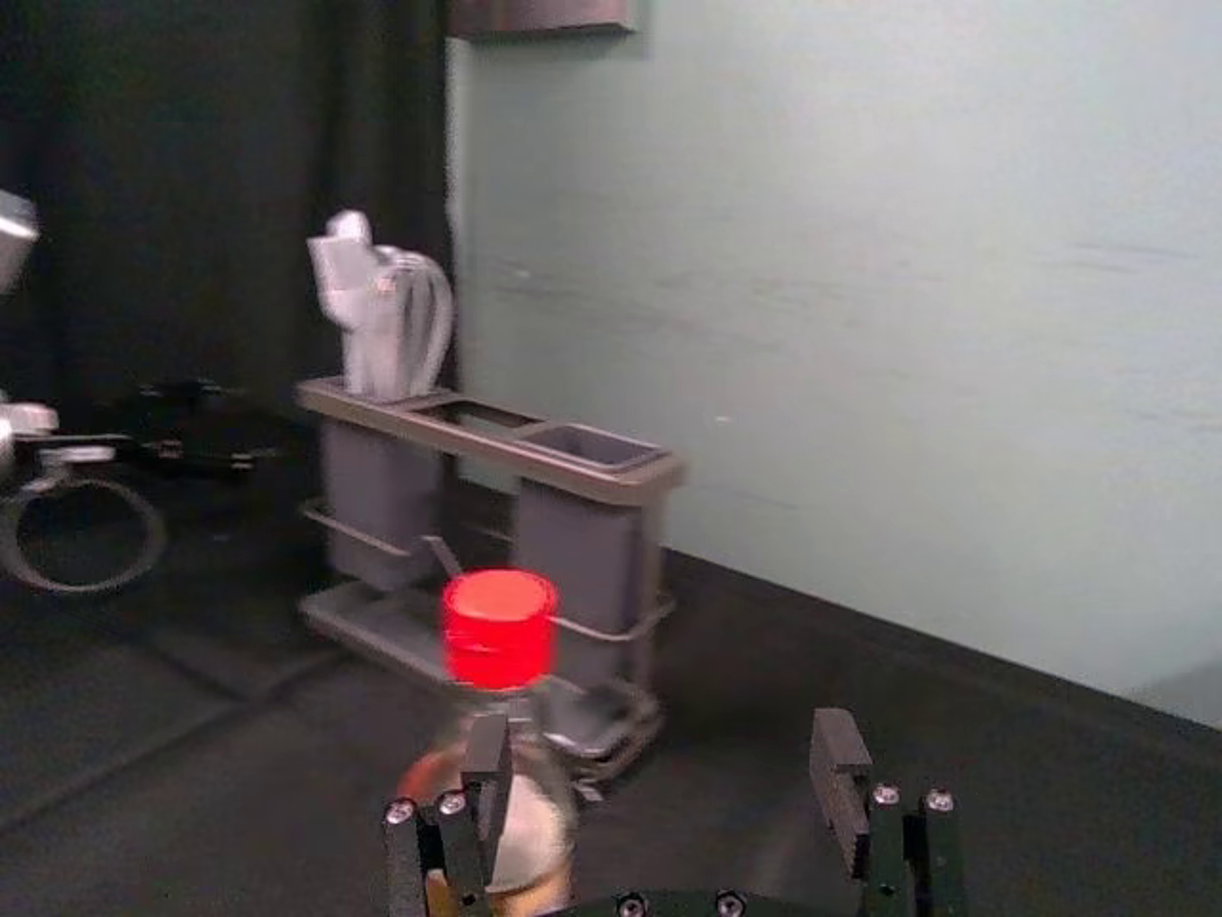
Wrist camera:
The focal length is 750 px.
Question: For a two-finger grasp, how wide is the red cap? Answer in mm.
Answer: 29 millimeters.

